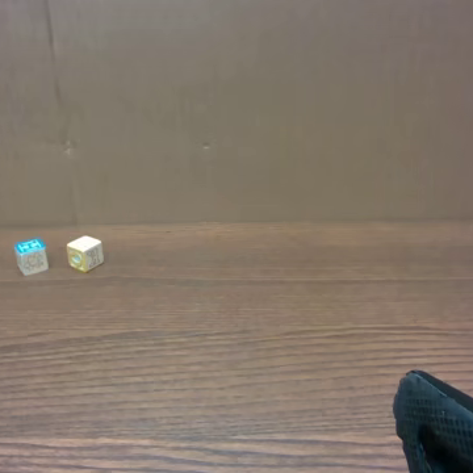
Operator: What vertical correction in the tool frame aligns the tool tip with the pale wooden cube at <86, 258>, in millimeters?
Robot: down 164 mm
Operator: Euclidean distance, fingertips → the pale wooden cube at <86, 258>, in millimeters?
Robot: 429 mm
